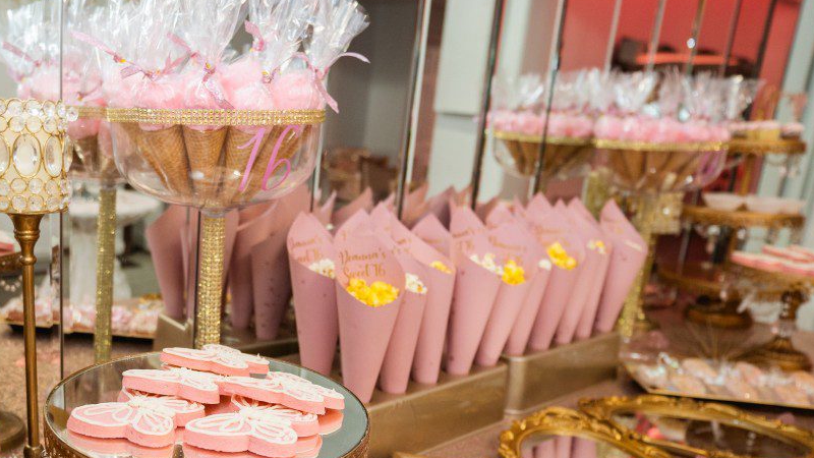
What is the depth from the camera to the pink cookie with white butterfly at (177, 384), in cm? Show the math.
Edge pixels: (123, 374), (219, 391)
True span across the view ≈ 9.5 cm
Span in the image = √((219 − 123)² + (391 − 374)²) = 97 px
Focal length ≈ 760 px
Distance from the camera = focal length × true span ÷ span in the image = 760 × 9.5 ÷ 97 = 74.4 cm
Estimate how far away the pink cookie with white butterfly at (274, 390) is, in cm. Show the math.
Edge pixels: (219, 379), (344, 405)
True span across the view ≈ 12.4 cm
Span in the image = √((344 − 219)² + (405 − 379)²) = 128 px
Distance from the camera = focal length × true span ÷ span in the image = 760 × 12.4 ÷ 128 = 73.6 cm
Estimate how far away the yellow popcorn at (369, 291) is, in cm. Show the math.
Edge pixels: (345, 288), (399, 295)
True span across the view ≈ 7.6 cm
Span in the image = √((399 − 345)² + (295 − 288)²) = 54 px
Distance from the camera = focal length × true span ÷ span in the image = 760 × 7.6 ÷ 54 = 107.0 cm
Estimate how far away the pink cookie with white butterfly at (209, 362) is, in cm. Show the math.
Edge pixels: (162, 350), (269, 369)
True span across the view ≈ 11.2 cm
Span in the image = √((269 − 162)² + (369 − 350)²) = 109 px
Distance from the camera = focal length × true span ÷ span in the image = 760 × 11.2 ÷ 109 = 78.1 cm
